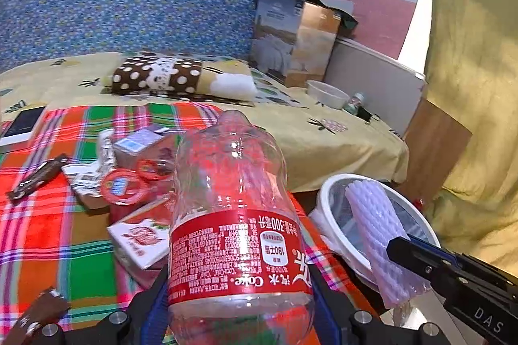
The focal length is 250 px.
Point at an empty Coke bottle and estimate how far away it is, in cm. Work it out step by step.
Pixel: (236, 212)
Edges: (168, 277), (310, 277)
Size in pixels = 310 - 168 = 142 px
Real size ≈ 5.8 cm
Depth = focal length × real size / size in pixels = 250 × 5.8 / 142 = 10.2 cm
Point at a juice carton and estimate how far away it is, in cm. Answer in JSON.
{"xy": [140, 240], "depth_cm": 17.2}
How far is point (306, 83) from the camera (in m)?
1.231
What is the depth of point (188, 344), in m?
0.084
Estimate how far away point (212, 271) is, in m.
0.087
